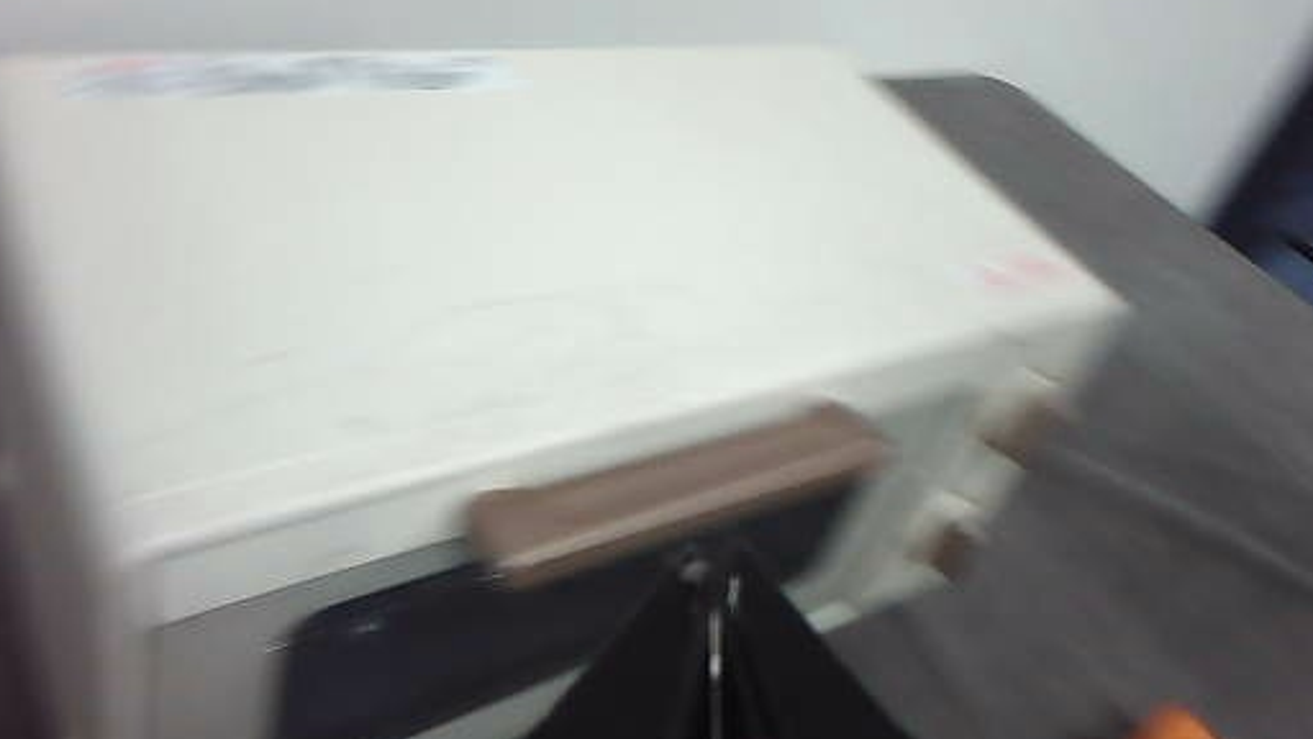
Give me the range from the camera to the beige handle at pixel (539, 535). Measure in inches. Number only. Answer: 11.9
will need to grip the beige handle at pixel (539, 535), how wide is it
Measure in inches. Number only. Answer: 0.9
